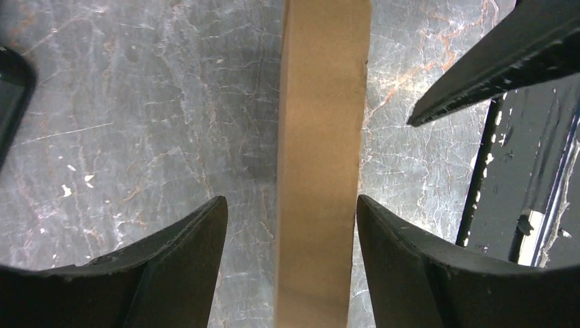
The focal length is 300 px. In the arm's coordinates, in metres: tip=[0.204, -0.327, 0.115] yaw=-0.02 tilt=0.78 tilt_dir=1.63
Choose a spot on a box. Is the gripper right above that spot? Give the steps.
Box: pixel (320, 157)
Where the gripper would land: (290, 201)
Offset right in the image ~ 0.015 m
Offset up in the image ~ 0.024 m
Image right, in the arm's axes = (cos(yaw), sin(yaw)) = (cos(-0.02), sin(-0.02)) = (1.000, -0.020)
Image up, in the arm's axes = (-sin(yaw), cos(yaw)) = (0.020, 1.000)
Move = offset right * image right + offset up * image up = 0.015 * (1.000, -0.020) + 0.024 * (0.020, 1.000) = (0.015, 0.024) m
New position = tip + move = (0.204, -0.327) + (0.015, 0.024) = (0.219, -0.303) m
Length of the move = sqrt(0.015**2 + 0.024**2) = 0.028 m
Lined up (within 0.02 m)? 0.028 >= 0.02, so no
